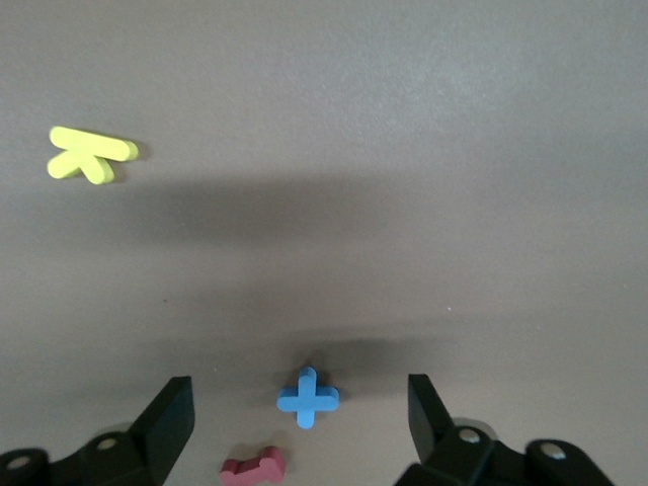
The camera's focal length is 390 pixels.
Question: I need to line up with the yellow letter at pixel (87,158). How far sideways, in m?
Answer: left 0.090 m

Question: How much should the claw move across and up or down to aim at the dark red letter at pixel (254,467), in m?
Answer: left 0.026 m and down 0.059 m

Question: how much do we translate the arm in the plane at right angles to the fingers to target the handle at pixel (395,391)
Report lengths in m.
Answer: I can't spot any handle.

